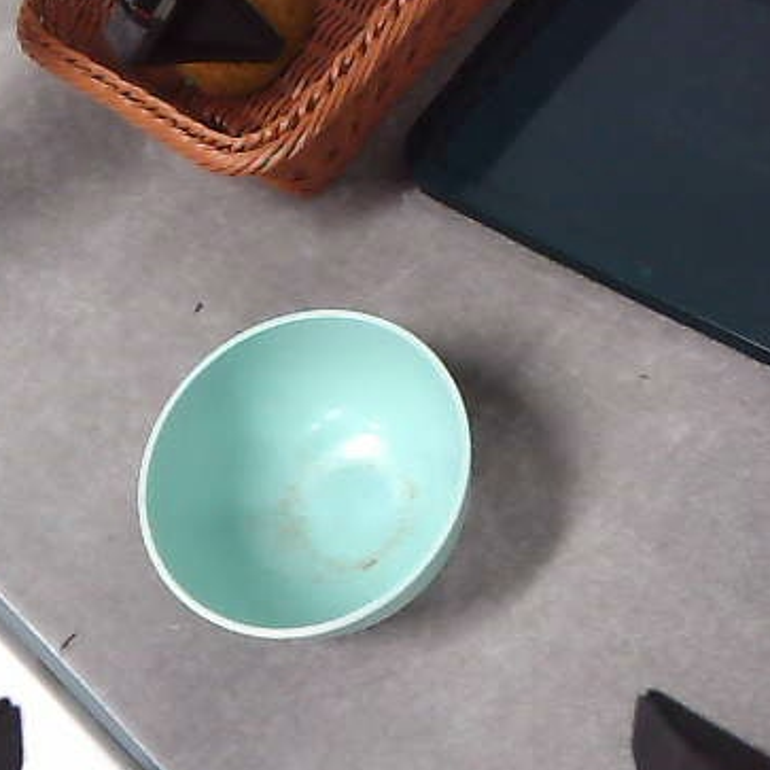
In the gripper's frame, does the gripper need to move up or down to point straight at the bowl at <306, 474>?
down
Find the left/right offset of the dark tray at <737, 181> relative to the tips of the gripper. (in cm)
15.5 cm right
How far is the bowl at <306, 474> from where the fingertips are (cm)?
26.2 cm
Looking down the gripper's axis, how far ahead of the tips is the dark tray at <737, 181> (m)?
0.279 m
